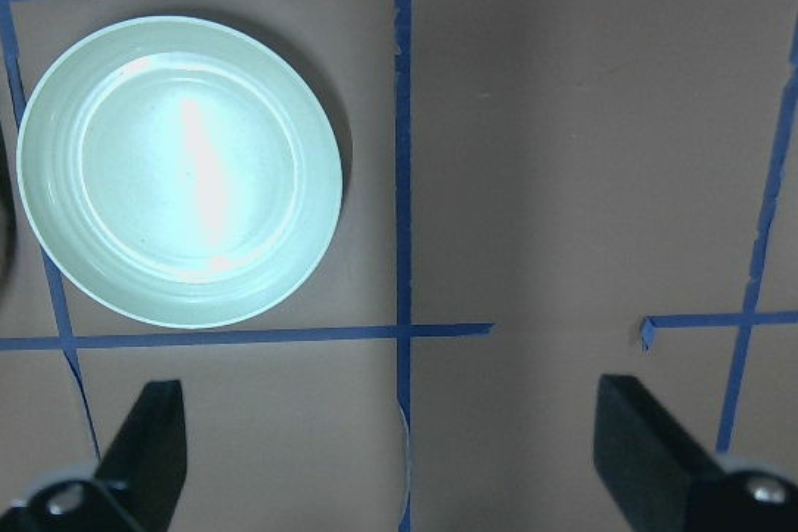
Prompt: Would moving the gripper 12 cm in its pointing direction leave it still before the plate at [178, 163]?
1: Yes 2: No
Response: 1

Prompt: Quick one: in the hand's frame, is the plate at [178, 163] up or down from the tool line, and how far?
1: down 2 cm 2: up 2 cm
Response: 2

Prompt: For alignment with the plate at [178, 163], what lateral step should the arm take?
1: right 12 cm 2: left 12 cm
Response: 2

